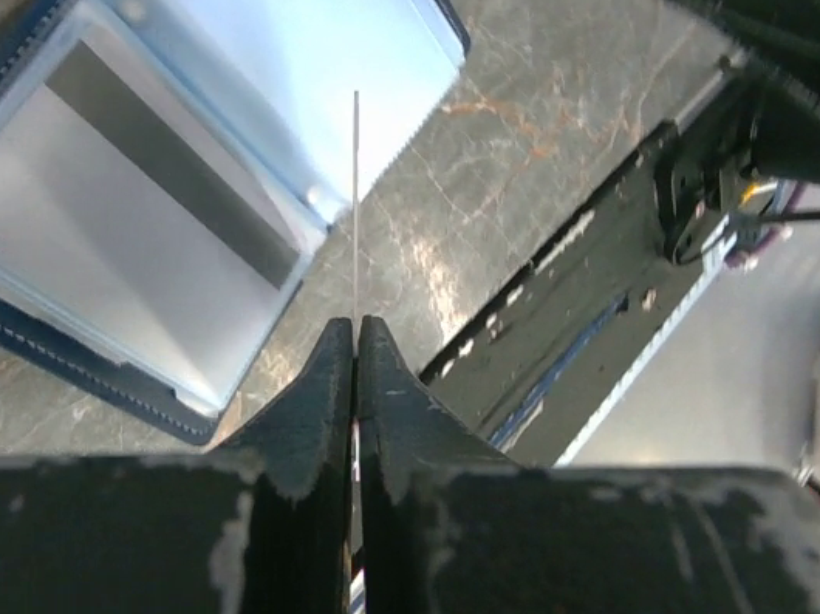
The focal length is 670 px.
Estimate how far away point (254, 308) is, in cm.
18.9
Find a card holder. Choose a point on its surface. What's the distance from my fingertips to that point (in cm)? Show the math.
Where the fingertips would meet: at (356, 333), depth: about 14.9 cm
Card holder: at (101, 215), depth: about 15.1 cm
Ahead = object depth - fingertip depth = 15.1 - 14.9 = 0.2 cm
Right of the fingertips: about -5.8 cm
Down from the fingertips: about -2.6 cm
Straight-line distance = sqrt(ahead^2 + right^2 + down^2) = sqrt(0.2^2 + (-5.8)^2 + (-2.6)^2) = 6.4 cm
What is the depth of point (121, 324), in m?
0.16
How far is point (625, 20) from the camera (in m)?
0.29
